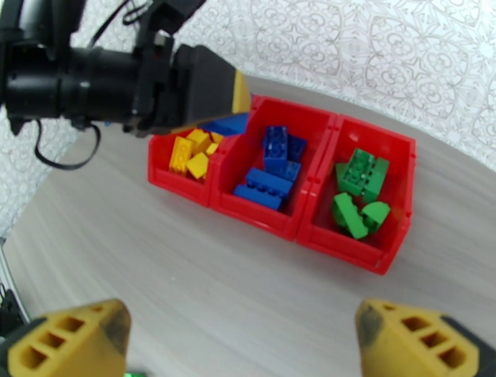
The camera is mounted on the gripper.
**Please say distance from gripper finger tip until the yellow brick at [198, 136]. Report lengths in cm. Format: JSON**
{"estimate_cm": 35.8}

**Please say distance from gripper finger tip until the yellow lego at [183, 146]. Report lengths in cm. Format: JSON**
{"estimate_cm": 34.1}

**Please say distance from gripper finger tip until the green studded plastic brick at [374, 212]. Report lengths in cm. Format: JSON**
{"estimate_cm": 26.0}

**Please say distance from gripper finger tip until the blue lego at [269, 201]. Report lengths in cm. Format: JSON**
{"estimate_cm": 24.1}

